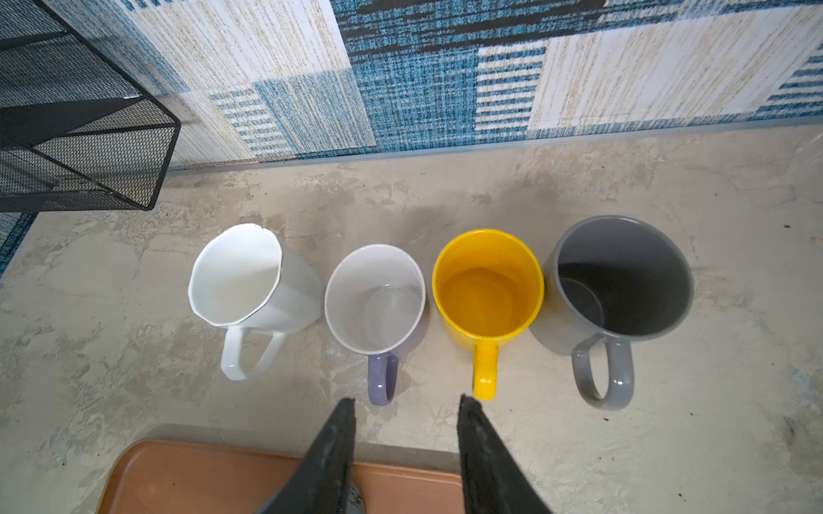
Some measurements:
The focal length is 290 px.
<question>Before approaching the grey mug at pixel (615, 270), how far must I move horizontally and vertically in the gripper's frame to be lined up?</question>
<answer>17.5 cm right / 3.2 cm down</answer>
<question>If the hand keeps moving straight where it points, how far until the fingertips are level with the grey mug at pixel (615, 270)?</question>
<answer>approximately 14.4 cm</answer>
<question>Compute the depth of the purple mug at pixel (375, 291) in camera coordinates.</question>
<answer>approximately 32.5 cm</answer>
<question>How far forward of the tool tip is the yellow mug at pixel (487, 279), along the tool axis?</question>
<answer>approximately 19.5 cm</answer>
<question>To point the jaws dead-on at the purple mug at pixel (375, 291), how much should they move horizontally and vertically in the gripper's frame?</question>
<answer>3.1 cm left / 9.5 cm down</answer>
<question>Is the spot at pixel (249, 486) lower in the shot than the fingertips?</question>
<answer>yes</answer>
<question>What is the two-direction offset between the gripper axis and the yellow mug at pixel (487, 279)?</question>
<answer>8.7 cm right / 7.1 cm down</answer>
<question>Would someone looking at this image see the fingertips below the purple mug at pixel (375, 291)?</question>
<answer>yes</answer>
